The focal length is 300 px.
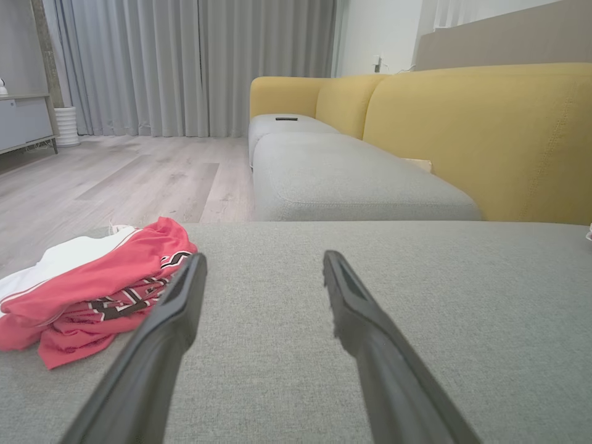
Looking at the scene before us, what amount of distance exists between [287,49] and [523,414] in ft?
13.077

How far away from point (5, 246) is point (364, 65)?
9.027ft

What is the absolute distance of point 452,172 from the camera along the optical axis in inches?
40.11

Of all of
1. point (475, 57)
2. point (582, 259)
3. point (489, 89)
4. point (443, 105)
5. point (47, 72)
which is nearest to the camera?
point (582, 259)

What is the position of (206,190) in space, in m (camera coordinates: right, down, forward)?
(-0.555, -0.194, 1.824)

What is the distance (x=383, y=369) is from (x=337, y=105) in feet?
7.811

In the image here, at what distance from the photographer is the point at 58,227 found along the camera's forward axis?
124.5 centimetres

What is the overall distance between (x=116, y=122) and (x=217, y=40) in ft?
5.163

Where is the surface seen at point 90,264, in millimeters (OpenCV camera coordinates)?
(-198, 41, 268)

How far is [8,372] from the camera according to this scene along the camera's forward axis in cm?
21.4

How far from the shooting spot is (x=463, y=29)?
1475mm

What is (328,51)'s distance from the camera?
3650 mm

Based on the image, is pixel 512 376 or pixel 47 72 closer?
pixel 512 376

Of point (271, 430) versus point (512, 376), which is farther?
point (512, 376)

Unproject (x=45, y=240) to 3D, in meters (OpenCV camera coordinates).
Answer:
(-1.036, 0.073, 1.125)

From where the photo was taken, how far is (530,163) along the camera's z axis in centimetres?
76.4

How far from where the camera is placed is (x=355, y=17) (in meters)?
2.870

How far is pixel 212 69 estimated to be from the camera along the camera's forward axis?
11.485 feet

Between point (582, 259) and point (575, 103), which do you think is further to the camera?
point (575, 103)

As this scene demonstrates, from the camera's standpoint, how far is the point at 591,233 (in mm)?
495

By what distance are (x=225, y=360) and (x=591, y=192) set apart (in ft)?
3.104

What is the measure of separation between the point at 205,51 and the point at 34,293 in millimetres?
3868

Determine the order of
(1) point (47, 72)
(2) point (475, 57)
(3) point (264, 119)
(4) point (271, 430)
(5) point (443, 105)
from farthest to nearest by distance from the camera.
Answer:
(1) point (47, 72), (3) point (264, 119), (2) point (475, 57), (5) point (443, 105), (4) point (271, 430)
